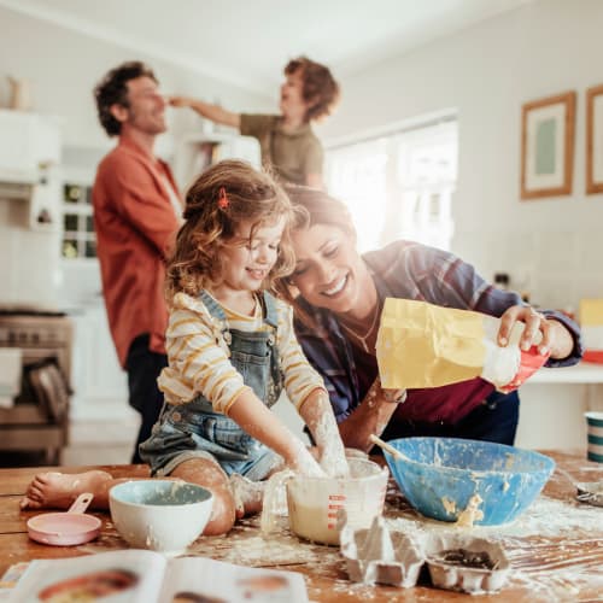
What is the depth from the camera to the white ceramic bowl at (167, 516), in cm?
83.9
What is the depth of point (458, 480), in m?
0.978
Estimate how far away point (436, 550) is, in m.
0.823
